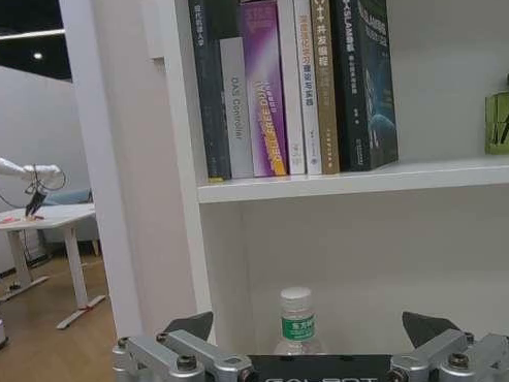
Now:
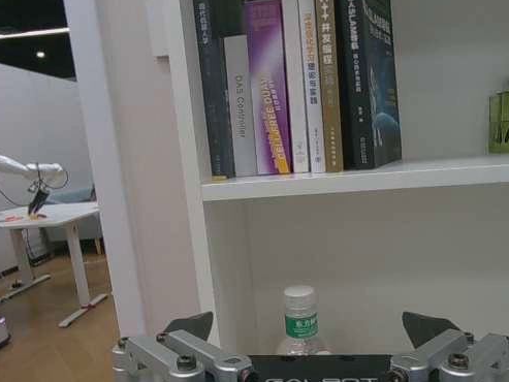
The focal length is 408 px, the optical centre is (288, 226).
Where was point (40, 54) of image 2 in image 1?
[37, 55]
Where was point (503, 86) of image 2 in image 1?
[499, 87]
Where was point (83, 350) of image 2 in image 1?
[81, 352]
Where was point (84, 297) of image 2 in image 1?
[81, 299]
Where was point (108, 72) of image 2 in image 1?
[105, 74]
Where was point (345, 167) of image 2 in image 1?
[341, 169]
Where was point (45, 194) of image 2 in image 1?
[43, 196]
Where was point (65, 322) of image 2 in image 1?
[63, 324]
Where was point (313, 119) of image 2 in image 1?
[309, 120]
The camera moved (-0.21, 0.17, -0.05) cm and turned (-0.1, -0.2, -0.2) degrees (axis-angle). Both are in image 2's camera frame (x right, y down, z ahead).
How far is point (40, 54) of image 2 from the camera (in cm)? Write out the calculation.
Same point in image 1: (37, 55)
Lens distortion: small
Corrected for the turn = (37, 55) rotated by (0.1, 0.2, 0.2) degrees = (39, 54)
Disparity in x = 39 - 40 = -1 px, too small to triangulate
Depth ≈ 418.6 cm
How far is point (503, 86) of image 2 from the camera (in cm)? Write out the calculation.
Same point in image 1: (499, 87)
Lens distortion: small
Corrected for the turn = (499, 87) rotated by (0.1, 0.2, 0.2) degrees = (501, 87)
Disparity in x = 501 - 503 = -2 px, too small to triangulate
Depth ≈ 62.2 cm
